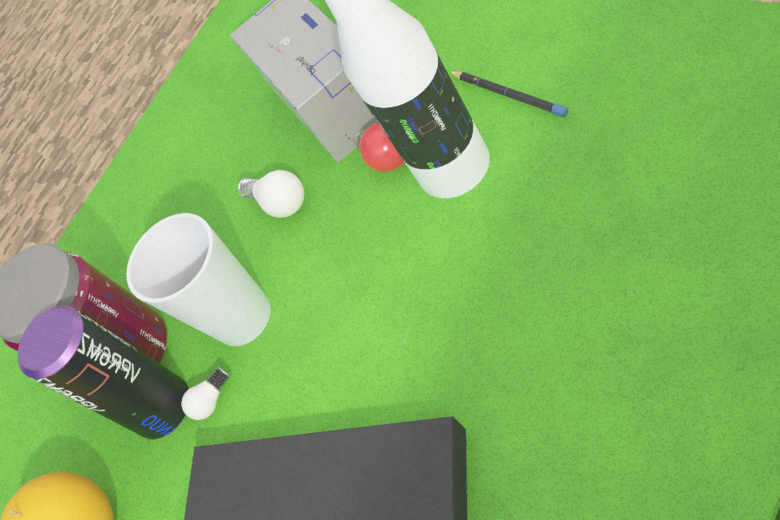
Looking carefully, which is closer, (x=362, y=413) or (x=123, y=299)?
(x=362, y=413)

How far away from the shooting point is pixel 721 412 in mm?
537

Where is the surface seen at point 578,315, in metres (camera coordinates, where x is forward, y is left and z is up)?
(0.603, -0.126, -0.037)

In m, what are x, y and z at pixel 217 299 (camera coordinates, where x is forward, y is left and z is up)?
(0.644, 0.123, -0.028)

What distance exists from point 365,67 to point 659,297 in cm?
24.1

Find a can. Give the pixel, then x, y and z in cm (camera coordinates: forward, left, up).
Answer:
(101, 372), at (61.1, 19.5, -7.6)

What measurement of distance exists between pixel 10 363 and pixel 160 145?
9.47 inches

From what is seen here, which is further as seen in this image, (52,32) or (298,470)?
(52,32)

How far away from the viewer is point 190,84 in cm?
88.8

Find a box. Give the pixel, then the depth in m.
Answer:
(306, 71), 0.715 m

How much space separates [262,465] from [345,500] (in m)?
0.070

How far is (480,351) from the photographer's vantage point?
2.033ft

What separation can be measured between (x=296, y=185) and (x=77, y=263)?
0.584ft

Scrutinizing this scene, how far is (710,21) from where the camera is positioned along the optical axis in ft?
2.220

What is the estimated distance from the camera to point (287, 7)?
30.04 inches

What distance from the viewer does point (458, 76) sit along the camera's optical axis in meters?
0.743

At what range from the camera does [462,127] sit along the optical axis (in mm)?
647

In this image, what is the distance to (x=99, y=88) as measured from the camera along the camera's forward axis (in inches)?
83.29

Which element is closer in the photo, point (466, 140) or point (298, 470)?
point (298, 470)
